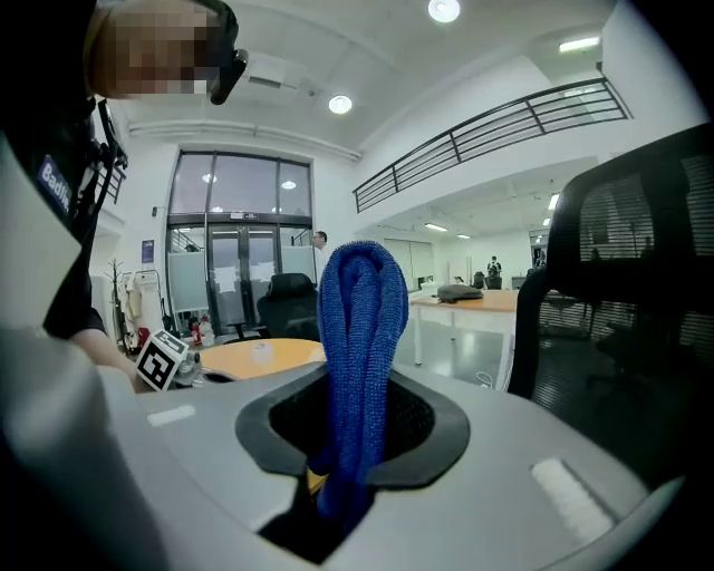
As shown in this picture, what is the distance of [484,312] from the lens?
1182 mm

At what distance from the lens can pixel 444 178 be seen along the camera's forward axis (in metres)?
2.642

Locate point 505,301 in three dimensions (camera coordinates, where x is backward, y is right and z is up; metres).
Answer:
(-1.217, 1.347, -0.208)

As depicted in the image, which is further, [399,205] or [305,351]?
[399,205]

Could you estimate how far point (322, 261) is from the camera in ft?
14.230

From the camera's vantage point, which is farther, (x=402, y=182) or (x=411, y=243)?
(x=411, y=243)

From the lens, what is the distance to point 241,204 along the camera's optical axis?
3.461 metres

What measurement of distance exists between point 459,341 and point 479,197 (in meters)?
2.727

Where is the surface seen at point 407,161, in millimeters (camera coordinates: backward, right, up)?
(-3322, 1182, 2700)

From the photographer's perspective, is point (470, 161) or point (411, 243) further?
point (411, 243)

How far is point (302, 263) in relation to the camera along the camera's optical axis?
438.7 centimetres

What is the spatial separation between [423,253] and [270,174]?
20.605ft

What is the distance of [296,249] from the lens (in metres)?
4.297

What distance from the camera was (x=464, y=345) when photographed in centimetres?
209.9

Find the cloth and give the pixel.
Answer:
(360, 334)

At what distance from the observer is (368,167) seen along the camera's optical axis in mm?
4378

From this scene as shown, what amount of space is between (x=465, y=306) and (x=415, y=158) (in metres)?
3.357

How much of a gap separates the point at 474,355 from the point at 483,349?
0.220 metres
